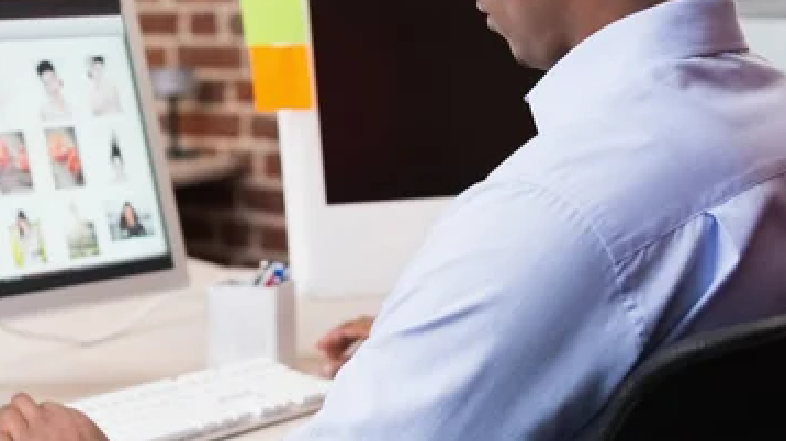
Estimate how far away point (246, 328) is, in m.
1.94
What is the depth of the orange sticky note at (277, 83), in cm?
207.0
